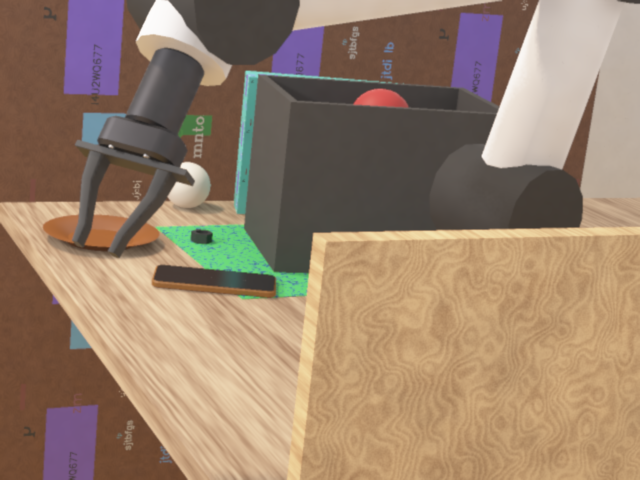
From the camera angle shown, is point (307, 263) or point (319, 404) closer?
point (319, 404)

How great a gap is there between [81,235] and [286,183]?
1.882ft

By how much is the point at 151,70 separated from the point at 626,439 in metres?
0.498

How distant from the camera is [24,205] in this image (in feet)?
6.126

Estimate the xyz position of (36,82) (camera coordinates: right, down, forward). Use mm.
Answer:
(-450, -250, 2099)

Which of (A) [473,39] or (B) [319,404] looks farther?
(A) [473,39]

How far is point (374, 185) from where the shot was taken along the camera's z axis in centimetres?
168.1

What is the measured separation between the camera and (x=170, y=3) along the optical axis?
113.0cm

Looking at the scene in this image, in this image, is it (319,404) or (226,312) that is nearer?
(319,404)

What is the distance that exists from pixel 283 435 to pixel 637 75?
4.521m

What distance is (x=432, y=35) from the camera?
2.370m

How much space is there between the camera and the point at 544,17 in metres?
1.352

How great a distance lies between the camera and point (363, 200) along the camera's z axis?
66.27 inches

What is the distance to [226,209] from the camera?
77.31 inches

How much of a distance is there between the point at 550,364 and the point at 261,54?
37.9 cm

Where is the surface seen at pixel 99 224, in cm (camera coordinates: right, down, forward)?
(-29.7, -2.1, 178.3)

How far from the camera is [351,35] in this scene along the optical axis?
2303mm

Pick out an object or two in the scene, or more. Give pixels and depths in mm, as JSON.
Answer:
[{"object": "phone", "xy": [214, 281], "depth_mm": 1593}, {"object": "ball", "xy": [191, 193], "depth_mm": 1912}]
